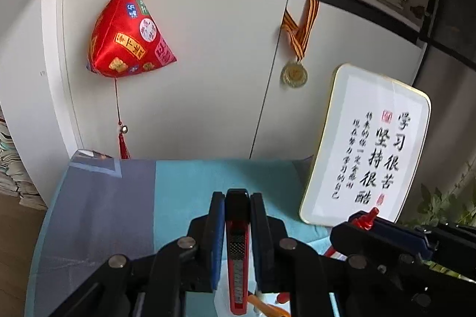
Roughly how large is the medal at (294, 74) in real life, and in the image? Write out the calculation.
Physical span ≈ 6.9 cm
Opposite edges: (282, 68), (307, 81)
Apparent span = sqrt((307 - 282)^2 + (81 - 68)^2) = 28 px
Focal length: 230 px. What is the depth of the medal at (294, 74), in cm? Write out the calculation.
Distance from the camera = focal length * physical span / apparent span = 230 * 6.9 / 28 = 56.7 cm
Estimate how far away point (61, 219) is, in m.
0.232
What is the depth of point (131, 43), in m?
0.320
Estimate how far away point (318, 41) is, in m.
0.491
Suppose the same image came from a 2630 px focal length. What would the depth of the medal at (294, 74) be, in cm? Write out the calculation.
Distance from the camera = focal length * physical span / apparent span = 2630 * 6.9 / 28 = 648.1 cm
